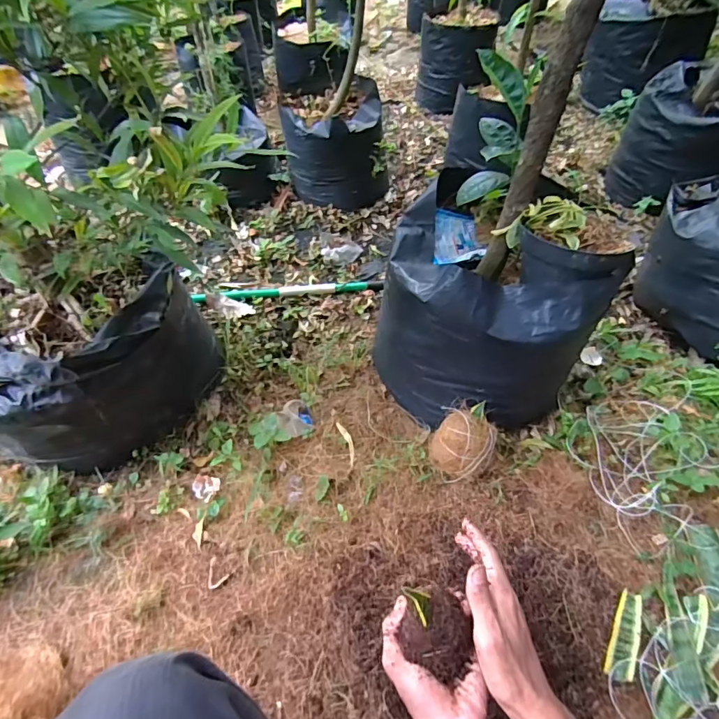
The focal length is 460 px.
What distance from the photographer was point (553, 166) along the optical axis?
1.458 metres

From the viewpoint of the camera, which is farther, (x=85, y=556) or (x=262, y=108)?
(x=262, y=108)

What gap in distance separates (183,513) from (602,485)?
0.645 metres

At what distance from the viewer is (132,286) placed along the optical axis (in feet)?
2.380

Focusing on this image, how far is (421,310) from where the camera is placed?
65.0cm

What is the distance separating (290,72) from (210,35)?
11.45 inches

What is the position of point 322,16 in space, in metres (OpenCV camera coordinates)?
(-0.127, -1.165, 1.559)

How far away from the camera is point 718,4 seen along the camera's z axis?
4.720ft

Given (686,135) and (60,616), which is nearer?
(60,616)

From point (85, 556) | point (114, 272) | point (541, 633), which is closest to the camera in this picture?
point (541, 633)

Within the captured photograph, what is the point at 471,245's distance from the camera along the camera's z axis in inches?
31.23

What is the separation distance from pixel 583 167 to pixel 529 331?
1.110 m

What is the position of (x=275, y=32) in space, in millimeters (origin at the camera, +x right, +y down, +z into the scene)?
(-282, -1096, 1537)

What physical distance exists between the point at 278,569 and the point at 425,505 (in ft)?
0.766

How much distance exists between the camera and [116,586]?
2.062 ft

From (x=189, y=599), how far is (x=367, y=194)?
104.7cm

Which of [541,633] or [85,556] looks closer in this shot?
[541,633]

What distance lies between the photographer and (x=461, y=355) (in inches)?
25.38

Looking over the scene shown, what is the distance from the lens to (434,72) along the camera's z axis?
1661mm

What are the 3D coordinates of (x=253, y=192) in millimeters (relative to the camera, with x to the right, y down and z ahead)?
(-303, -475, 1304)

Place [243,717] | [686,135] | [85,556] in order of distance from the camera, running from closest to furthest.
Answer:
[243,717]
[85,556]
[686,135]

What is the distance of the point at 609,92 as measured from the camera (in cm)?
164.0

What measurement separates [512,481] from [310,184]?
0.920 m
